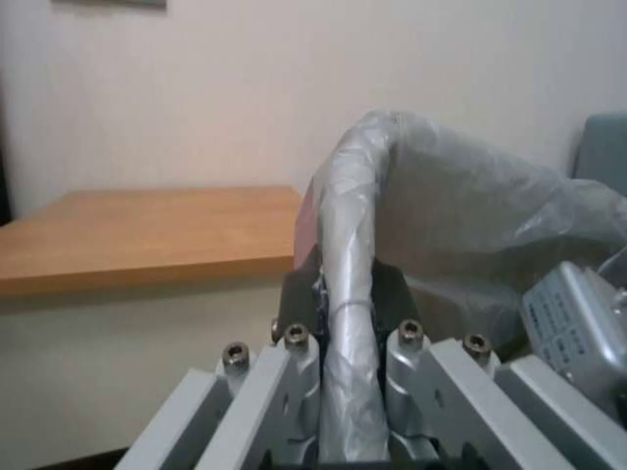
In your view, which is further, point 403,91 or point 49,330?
point 403,91

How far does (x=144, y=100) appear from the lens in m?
0.57

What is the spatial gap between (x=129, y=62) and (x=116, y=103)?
0.192 feet

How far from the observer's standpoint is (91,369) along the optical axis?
0.34 metres

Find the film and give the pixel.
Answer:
[349,288]

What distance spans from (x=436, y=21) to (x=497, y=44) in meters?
0.18

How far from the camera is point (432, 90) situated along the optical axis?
2.416 feet

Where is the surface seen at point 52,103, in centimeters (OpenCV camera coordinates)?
(-44.6, -17.2, 53.3)

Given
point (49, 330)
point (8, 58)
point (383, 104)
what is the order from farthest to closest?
point (383, 104)
point (8, 58)
point (49, 330)

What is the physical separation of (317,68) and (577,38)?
713 millimetres

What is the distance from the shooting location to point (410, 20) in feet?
2.24

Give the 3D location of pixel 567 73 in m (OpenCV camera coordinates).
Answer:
(0.677, -0.331, 0.840)

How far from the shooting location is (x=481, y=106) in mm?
786

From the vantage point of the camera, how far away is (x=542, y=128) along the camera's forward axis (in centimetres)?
85.9

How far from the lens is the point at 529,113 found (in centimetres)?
83.4

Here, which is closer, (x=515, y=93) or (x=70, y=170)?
(x=70, y=170)

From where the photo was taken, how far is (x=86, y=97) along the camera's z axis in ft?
1.78

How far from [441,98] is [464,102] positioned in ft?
0.23
